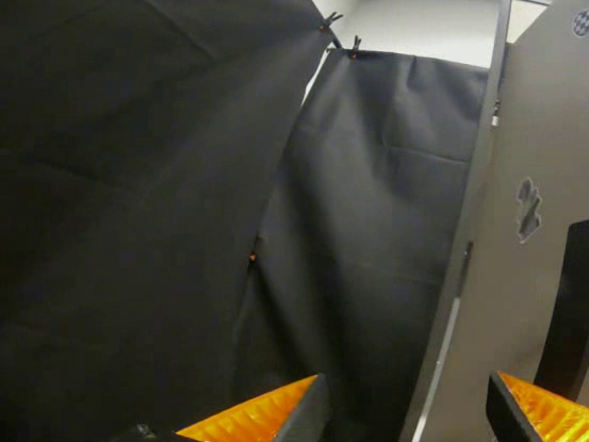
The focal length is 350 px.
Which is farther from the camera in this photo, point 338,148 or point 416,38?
point 416,38

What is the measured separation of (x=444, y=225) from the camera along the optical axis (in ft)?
2.65

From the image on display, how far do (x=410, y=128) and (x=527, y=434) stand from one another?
959 mm

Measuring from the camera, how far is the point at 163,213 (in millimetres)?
651

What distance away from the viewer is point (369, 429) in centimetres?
74.6

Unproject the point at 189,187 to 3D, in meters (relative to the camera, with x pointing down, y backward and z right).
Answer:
(-0.076, -0.694, -0.227)

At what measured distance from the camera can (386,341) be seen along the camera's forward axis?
779 mm

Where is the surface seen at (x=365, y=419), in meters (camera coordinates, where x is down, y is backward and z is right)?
(0.595, -0.755, 0.139)

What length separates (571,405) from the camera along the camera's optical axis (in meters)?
0.08

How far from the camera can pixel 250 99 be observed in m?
0.79

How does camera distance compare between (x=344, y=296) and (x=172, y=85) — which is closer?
(x=172, y=85)

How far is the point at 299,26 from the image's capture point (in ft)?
2.77

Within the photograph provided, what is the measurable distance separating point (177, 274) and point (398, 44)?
1.63m

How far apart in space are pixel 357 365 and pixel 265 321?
0.875ft

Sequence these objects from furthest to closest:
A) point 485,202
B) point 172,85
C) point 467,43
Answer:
point 467,43, point 172,85, point 485,202

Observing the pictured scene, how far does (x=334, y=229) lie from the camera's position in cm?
87.5

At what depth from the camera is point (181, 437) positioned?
8.5 cm

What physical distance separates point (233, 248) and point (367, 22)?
5.463 ft

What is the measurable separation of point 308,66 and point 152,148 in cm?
58.6

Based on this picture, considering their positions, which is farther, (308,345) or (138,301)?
(308,345)

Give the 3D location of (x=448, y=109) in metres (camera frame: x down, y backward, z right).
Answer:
(-0.384, -0.878, 0.429)

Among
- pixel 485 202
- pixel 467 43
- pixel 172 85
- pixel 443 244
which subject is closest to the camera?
pixel 485 202

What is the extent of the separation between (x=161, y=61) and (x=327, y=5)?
1.51 meters
